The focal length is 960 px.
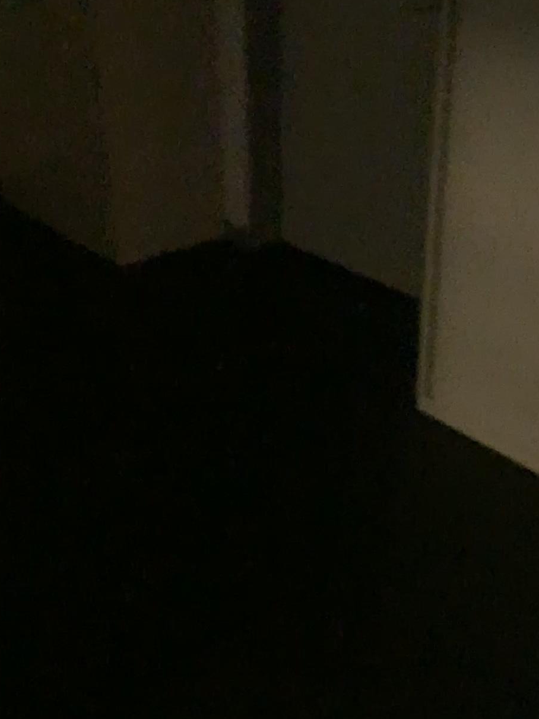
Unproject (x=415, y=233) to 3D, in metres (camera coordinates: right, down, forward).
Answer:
(0.51, -0.44, 3.32)

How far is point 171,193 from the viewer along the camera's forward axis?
12.4 ft

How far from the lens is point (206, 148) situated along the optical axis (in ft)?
12.4

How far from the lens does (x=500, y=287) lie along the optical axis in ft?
7.75

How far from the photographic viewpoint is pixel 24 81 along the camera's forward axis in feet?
12.7

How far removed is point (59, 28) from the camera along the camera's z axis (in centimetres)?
350

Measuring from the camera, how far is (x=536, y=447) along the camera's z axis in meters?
2.42

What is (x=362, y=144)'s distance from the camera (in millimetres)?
3366

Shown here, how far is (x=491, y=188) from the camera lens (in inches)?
89.7

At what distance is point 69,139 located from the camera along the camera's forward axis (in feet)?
12.2
